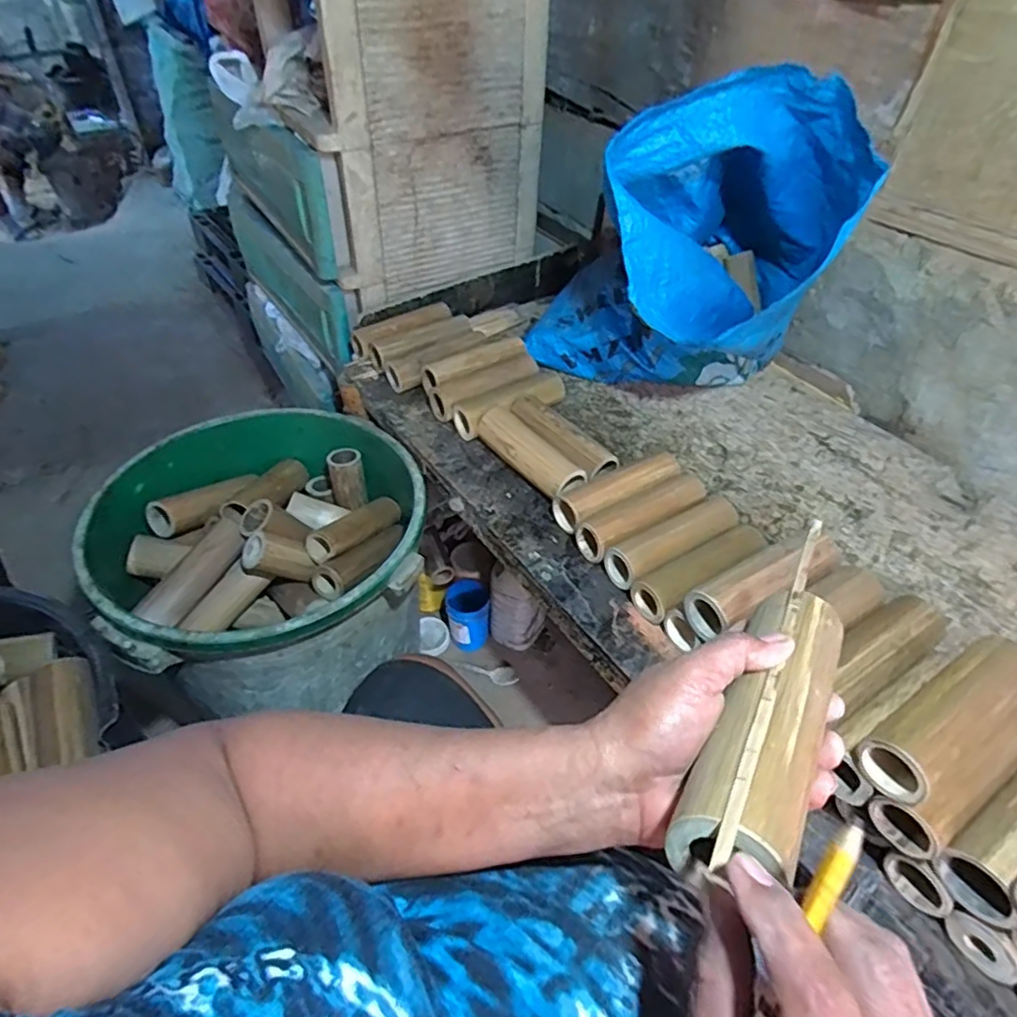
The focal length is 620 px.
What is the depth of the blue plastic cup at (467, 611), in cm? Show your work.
Edge pixels: (467, 578), (467, 652)
Actual size ≈ 15.5 cm
Apparent size = 652 − 578 = 74 px
Distance = focal length × actual size / apparent size = 620 × 15.5 / 74 = 129.9 cm
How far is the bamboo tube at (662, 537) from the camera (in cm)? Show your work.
Edge pixels: (608, 576), (730, 503)
Actual size ≈ 17.5 cm
Apparent size = √((730 − 608)² + (576 − 503)²) = 142 px
Distance = focal length × actual size / apparent size = 620 × 17.5 / 142 = 76.4 cm
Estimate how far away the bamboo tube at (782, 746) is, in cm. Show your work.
Edge pixels: (808, 592), (750, 856)
Actual size ≈ 13.8 cm
Apparent size = √((808 − 750)² + (856 − 592)²) = 270 px
Distance = focal length × actual size / apparent size = 620 × 13.8 / 270 = 31.7 cm
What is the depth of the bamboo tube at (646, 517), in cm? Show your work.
Edge pixels: (579, 551), (698, 479)
Actual size ≈ 17.7 cm
Apparent size = √((698 − 579)² + (551 − 479)²) = 139 px
Distance = focal length × actual size / apparent size = 620 × 17.7 / 139 = 78.9 cm
